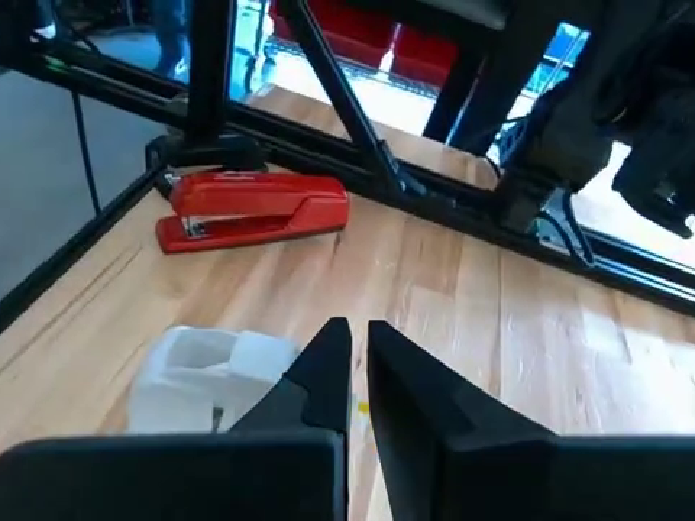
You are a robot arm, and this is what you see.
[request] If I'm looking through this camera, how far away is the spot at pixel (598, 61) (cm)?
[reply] 38.6
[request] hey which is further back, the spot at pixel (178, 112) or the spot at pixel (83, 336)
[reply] spot at pixel (178, 112)
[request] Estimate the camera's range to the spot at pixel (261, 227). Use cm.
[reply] 43.8
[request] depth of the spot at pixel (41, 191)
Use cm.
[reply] 149.5
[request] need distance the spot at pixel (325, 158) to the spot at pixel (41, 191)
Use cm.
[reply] 137.8
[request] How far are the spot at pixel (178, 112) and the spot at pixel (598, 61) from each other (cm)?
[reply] 42.2
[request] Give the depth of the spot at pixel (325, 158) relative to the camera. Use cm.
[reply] 55.1
